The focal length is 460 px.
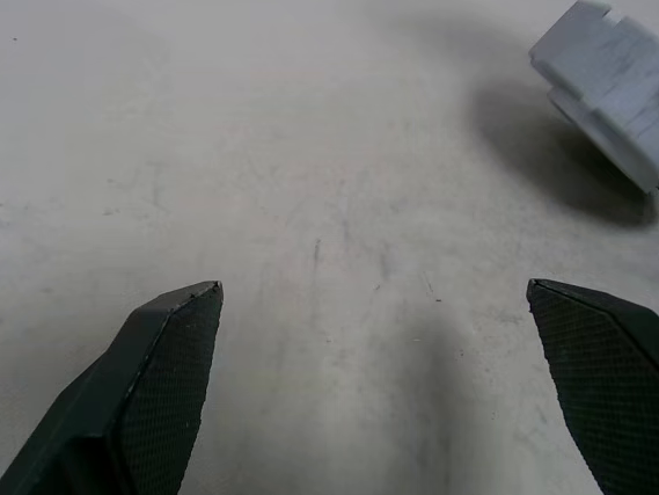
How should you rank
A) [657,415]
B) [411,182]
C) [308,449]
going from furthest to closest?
[411,182]
[308,449]
[657,415]

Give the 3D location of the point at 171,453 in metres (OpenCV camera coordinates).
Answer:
(-0.025, 0.033, 0.072)

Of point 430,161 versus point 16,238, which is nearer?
point 16,238

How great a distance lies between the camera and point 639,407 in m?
0.068

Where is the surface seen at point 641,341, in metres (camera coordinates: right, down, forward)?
(0.047, 0.014, 0.069)

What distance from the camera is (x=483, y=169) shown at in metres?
0.178

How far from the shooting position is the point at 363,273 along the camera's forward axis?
14.0 cm

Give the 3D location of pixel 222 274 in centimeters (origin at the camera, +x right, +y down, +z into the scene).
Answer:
(-3.0, 0.8, 13.1)

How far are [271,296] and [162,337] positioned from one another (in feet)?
0.196

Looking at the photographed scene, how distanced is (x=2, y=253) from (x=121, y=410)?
9.1 cm

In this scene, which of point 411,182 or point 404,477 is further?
point 411,182

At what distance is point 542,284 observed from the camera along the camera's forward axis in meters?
0.098

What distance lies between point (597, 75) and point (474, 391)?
99mm

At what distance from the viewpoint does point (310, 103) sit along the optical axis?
7.13 inches

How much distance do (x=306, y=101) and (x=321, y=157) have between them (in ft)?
0.098

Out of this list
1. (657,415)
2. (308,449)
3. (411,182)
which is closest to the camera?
(657,415)

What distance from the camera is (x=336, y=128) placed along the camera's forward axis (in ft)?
0.578

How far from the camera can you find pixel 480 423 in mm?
119

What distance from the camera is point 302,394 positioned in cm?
11.3

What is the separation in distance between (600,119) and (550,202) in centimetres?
4.0

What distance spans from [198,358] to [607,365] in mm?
71

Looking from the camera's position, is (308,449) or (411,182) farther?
(411,182)

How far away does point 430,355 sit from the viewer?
127 mm
